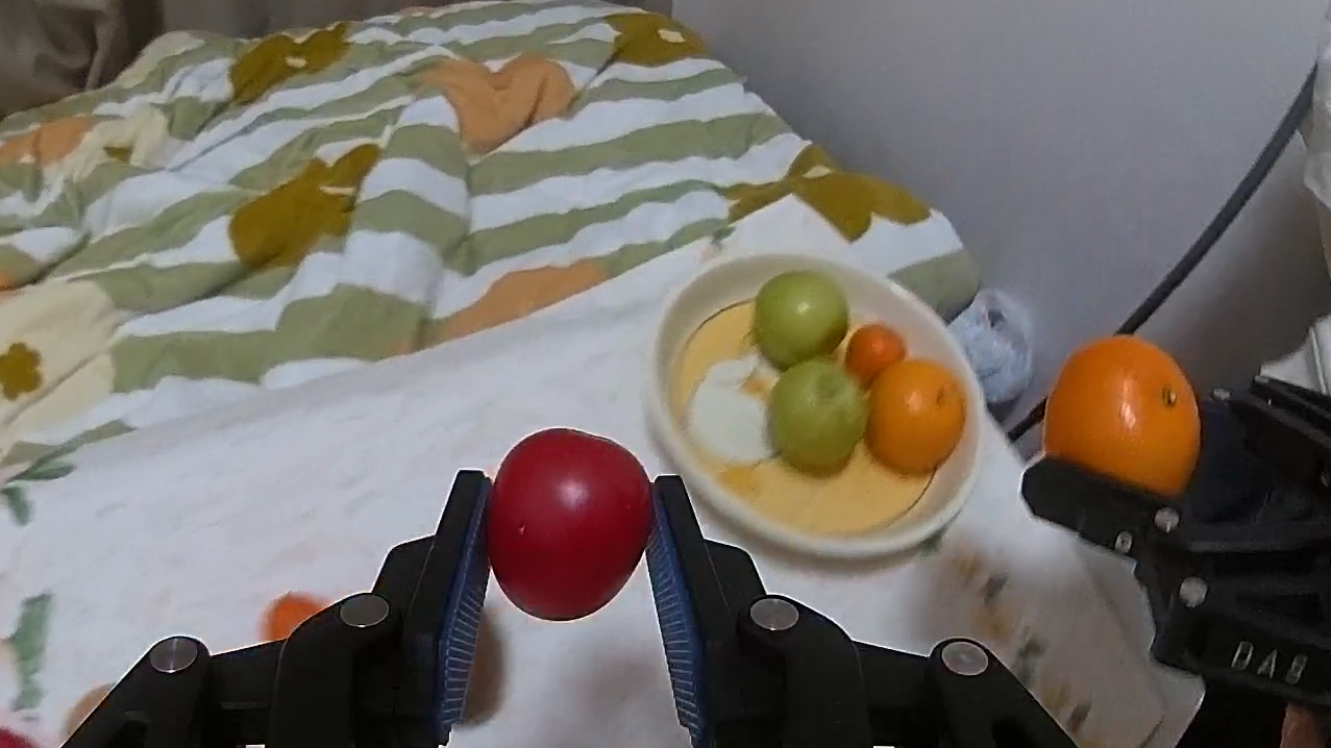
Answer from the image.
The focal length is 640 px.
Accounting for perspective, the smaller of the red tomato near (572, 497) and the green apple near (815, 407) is the red tomato.
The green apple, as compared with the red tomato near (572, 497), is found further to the right in the image.
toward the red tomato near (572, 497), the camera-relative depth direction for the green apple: closer
